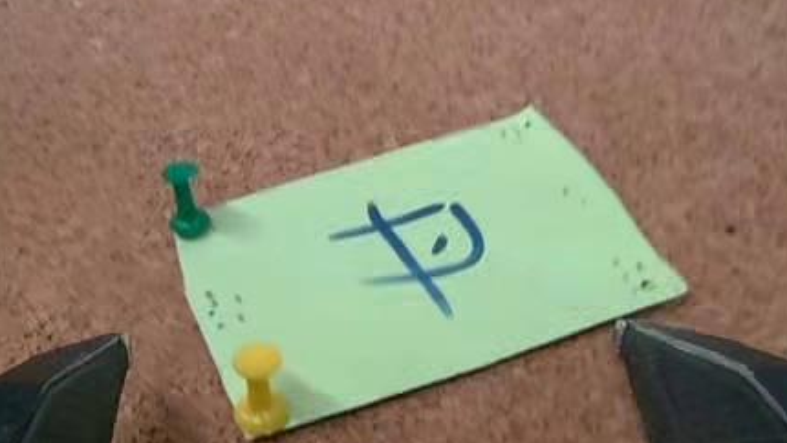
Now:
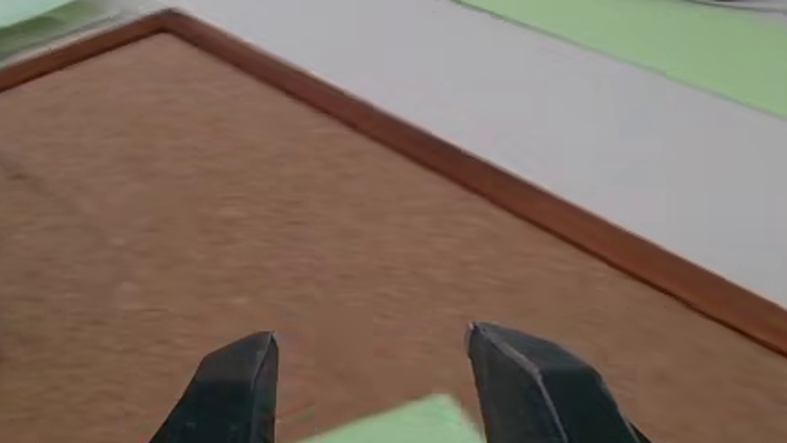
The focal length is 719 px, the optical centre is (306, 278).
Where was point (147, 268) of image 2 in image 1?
[116, 21]
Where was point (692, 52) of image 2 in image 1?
out of view
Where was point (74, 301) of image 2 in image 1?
[32, 64]
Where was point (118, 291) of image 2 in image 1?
[83, 48]
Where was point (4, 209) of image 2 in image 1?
out of view
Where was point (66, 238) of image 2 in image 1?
[18, 10]
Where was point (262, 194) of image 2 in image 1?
out of view
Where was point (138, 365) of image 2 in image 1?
[114, 112]
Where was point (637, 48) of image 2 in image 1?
out of view
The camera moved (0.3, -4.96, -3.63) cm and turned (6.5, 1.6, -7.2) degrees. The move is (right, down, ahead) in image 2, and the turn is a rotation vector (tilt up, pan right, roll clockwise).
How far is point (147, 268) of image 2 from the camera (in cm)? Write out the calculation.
In image 1: (116, 21)
Lens distortion: small
With the camera's turn undone = (116, 21) rotated by (-6.5, -1.6, 7.2) degrees = (129, 86)
Shift in y = 86 - 268 = -182 px
Pixels from centre = 86 - 278 = -192 px
Depth = (focal length · move down - pixels from centre · move ahead) / shift = (719 · (-4.96) - (-192) · (-3.63)) / (-182) = (-3566.24 - 696.96) / (-182) = -4263.2 / (-182) = 23.4 cm
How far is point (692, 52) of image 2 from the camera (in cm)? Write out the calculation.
In image 1: out of view, so can't triangulate
Depth ≈ 36.9 cm
